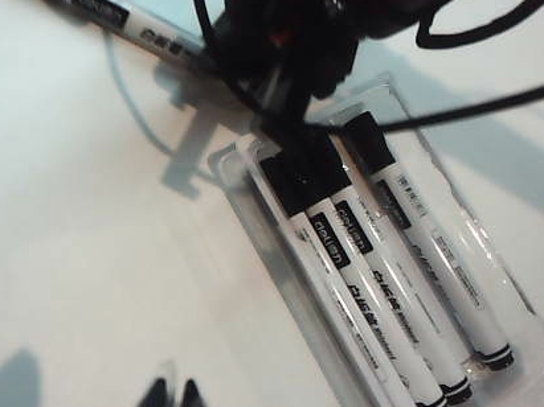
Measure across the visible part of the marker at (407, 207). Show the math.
True size ~ 14.0 cm
Opposite edges: (352, 119), (506, 365)
Apparent size = sqrt((506 - 352)**2 + (365 - 119)**2) = 290 px
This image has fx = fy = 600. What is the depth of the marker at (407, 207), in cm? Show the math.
Distance from the camera = focal length * true size / apparent size = 600 * 14.0 / 290 = 29.0 cm
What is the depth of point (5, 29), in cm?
28.4
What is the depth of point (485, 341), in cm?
29.0
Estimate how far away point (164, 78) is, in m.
0.302
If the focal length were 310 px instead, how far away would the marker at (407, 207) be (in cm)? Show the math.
Distance from the camera = focal length * true size / apparent size = 310 * 14.0 / 290 = 15.0 cm
